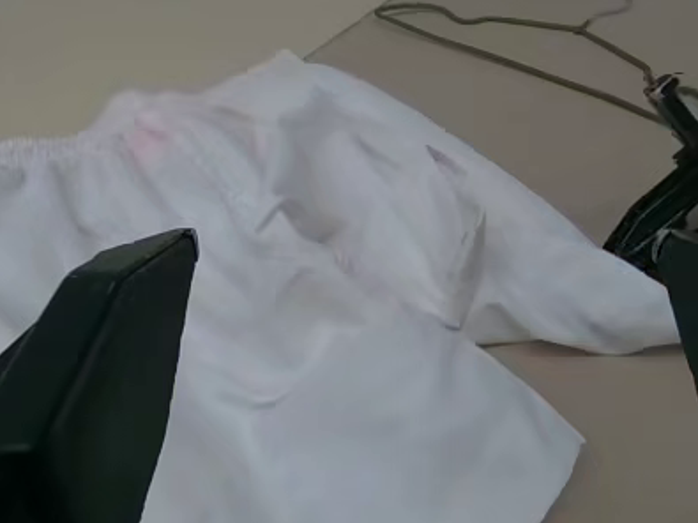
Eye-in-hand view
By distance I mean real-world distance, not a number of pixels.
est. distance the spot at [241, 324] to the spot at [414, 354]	8 cm
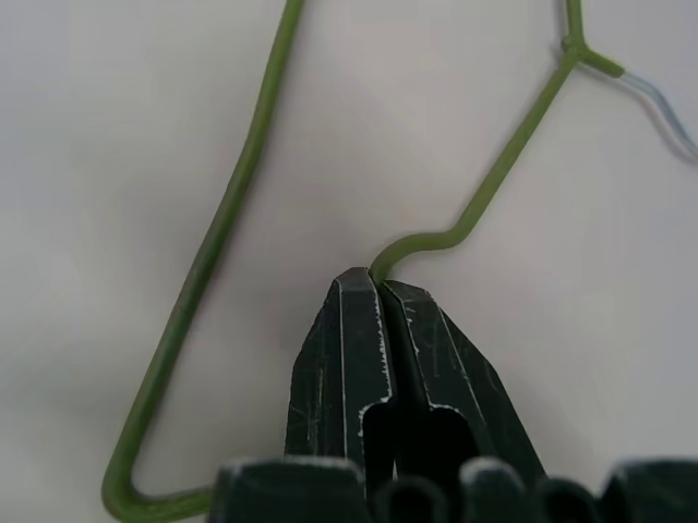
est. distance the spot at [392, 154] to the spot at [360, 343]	6 cm
